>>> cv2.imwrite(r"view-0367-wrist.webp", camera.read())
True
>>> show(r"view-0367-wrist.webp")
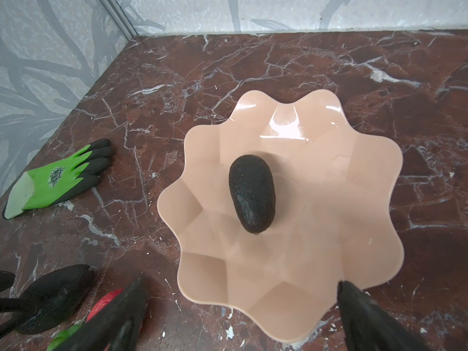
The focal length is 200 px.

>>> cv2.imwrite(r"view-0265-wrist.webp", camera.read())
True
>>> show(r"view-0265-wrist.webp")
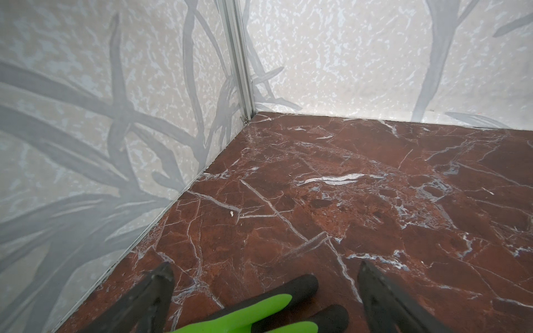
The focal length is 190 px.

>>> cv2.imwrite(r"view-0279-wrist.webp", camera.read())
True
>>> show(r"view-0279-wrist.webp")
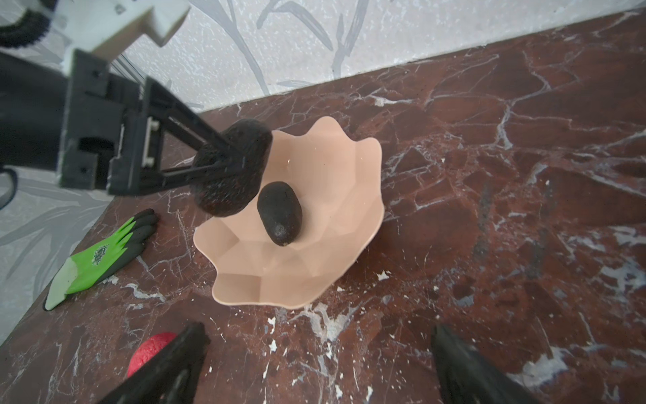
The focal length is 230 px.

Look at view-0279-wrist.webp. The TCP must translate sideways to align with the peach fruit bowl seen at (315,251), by 3 millimetres to the right.
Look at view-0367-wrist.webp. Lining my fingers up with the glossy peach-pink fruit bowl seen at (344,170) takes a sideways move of 125 millimetres to the right.
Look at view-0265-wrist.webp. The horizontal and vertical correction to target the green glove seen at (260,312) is 3 millimetres to the left and 82 millimetres down.
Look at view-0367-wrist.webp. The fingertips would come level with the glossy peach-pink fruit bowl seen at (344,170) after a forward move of 143 millimetres.
